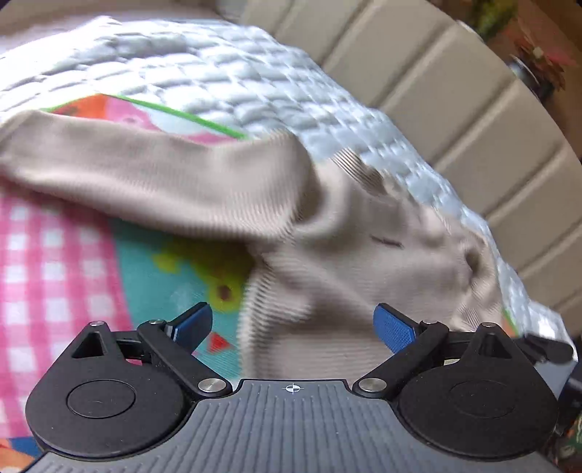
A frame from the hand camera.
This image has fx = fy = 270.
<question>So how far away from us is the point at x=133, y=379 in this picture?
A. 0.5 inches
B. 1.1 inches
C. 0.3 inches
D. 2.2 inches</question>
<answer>D</answer>
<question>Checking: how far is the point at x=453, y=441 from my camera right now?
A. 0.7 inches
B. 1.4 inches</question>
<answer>B</answer>
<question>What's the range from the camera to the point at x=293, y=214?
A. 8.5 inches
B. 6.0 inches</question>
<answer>A</answer>
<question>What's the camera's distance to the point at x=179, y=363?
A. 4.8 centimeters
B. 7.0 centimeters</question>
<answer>B</answer>
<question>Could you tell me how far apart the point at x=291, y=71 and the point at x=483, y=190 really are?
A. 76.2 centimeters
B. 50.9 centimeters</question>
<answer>B</answer>
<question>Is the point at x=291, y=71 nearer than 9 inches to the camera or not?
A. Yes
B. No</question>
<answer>B</answer>
